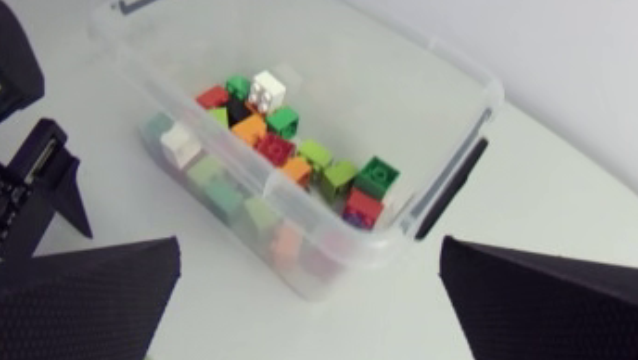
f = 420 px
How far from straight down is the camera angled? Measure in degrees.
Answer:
About 36°.
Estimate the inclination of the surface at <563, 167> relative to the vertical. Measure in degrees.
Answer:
About 90°.
